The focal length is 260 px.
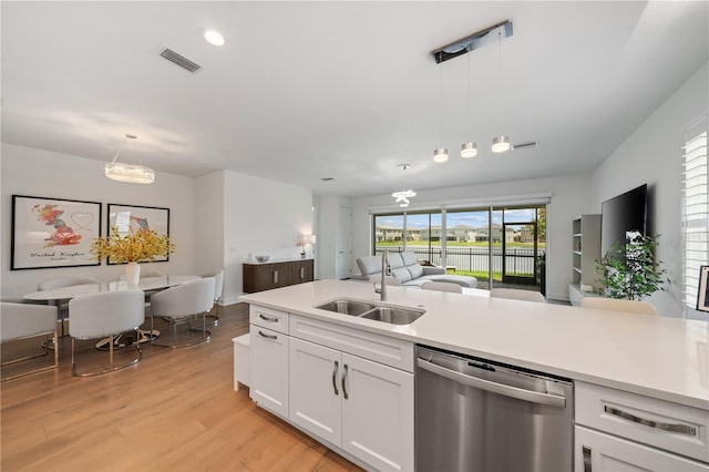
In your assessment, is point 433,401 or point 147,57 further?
point 147,57

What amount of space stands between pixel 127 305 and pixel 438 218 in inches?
262

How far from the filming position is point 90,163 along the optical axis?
431 centimetres

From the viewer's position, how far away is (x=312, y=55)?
6.10 feet

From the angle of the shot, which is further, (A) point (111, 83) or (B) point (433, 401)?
(A) point (111, 83)

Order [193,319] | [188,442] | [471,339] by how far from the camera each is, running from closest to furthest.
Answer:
1. [471,339]
2. [188,442]
3. [193,319]

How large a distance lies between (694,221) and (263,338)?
11.2 feet

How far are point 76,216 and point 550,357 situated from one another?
6.16 meters

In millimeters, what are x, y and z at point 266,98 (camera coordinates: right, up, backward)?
(-827, 1295, -2426)

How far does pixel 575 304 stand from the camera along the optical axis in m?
4.65

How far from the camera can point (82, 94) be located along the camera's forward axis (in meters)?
2.35

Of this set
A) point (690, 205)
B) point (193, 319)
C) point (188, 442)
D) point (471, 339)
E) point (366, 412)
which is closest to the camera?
point (471, 339)

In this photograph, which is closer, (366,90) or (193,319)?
(366,90)

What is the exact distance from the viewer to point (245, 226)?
18.0 feet

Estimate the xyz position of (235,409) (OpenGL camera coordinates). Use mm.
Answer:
(-942, -1372, -2045)

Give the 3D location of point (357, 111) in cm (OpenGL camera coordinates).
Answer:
(3, 129, -267)

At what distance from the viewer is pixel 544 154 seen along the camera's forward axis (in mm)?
4086

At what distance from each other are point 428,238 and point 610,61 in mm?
5752

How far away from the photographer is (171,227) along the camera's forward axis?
17.3ft

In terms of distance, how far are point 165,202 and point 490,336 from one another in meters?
6.10

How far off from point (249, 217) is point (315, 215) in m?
2.84

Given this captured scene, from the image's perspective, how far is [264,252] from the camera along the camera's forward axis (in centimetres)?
593

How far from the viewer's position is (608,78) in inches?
83.0
